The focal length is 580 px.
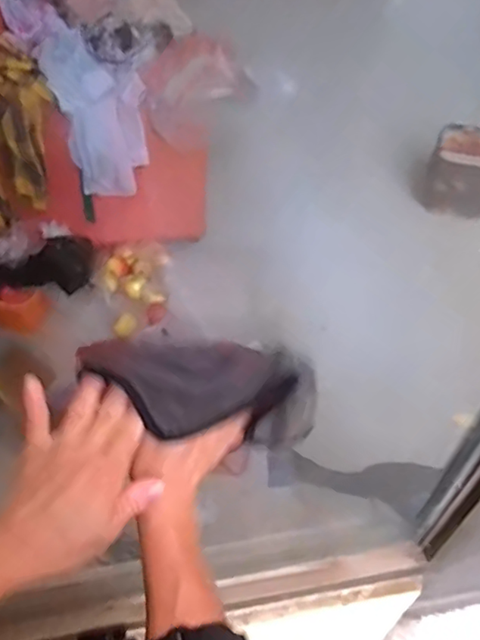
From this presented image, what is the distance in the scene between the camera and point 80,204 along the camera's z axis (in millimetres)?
1867

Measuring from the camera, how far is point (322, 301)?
7.504 feet

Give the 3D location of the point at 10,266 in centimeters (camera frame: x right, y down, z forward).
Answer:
(-69.9, -15.8, 176.5)

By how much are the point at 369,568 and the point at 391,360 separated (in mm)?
1390

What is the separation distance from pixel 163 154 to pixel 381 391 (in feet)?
3.672

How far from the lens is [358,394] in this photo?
2179mm

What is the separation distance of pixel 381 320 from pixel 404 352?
0.150 metres

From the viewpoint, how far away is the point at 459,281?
2.354 meters

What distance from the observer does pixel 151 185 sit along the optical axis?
191.0cm

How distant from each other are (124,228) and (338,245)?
830 millimetres

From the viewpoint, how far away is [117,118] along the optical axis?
1.738m

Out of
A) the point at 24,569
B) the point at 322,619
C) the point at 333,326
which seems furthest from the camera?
the point at 333,326

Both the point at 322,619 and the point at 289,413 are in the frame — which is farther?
the point at 322,619

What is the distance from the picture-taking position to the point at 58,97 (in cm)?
166.4

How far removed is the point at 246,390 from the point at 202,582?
0.145 m

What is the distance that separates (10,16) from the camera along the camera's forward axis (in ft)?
7.915

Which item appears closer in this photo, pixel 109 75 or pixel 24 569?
pixel 24 569

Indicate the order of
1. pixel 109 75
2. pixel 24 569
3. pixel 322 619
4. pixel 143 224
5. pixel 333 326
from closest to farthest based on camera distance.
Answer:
pixel 24 569
pixel 322 619
pixel 109 75
pixel 143 224
pixel 333 326

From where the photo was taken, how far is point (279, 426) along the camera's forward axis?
47.1cm

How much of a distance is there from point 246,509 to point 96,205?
1.065 metres

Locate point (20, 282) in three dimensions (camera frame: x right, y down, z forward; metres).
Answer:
(-0.675, -0.111, 1.779)

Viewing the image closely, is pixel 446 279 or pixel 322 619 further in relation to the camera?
pixel 446 279

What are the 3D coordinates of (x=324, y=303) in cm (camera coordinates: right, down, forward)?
(32.4, -5.7, 228.2)
